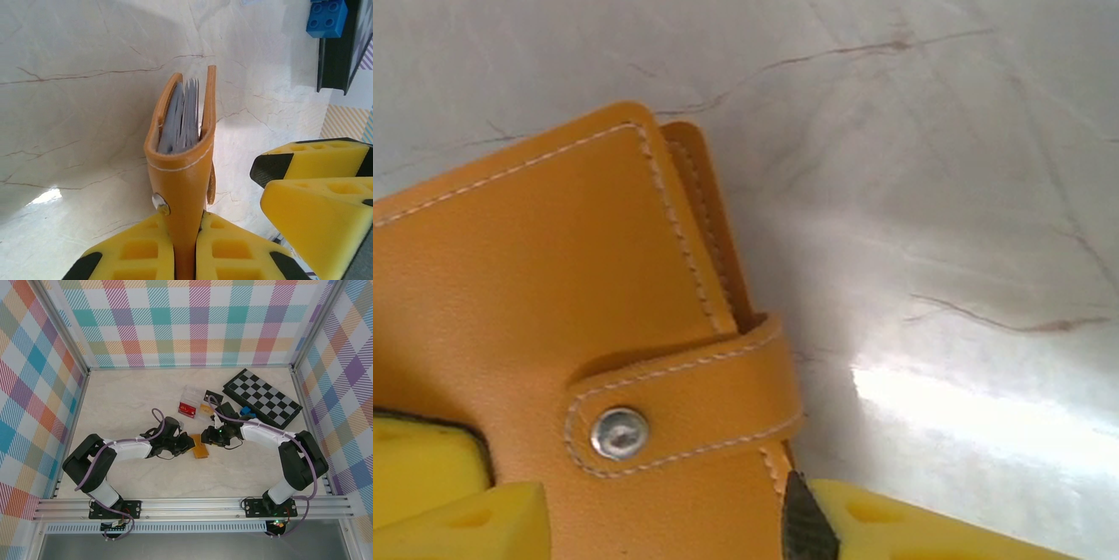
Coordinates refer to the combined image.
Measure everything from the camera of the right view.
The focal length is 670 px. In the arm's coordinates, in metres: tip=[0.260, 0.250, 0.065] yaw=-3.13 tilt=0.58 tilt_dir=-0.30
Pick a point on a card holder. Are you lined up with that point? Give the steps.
Card holder: at (516, 294)
Where the gripper would land: (757, 422)
Error right in the picture ≈ -0.037 m
Error up in the picture ≈ 0.023 m
Picture right, in the arm's axes = (cos(yaw), sin(yaw)) = (cos(-3.13), sin(-3.13)) = (-1.000, -0.012)
Picture up, in the arm's axes = (-sin(yaw), cos(yaw)) = (0.012, -1.000)
Move = error right × picture right + error up × picture up = -0.037 × (-1.000, -0.012) + 0.023 × (0.012, -1.000) = (0.037, -0.023) m
New position = tip + move = (0.260, 0.250) + (0.037, -0.023) = (0.297, 0.227) m
Distance to move = √(0.037² + (-0.023)²) = 0.044 m
Lined up (within 0.02 m)? 0.044 ≥ 0.02, so no
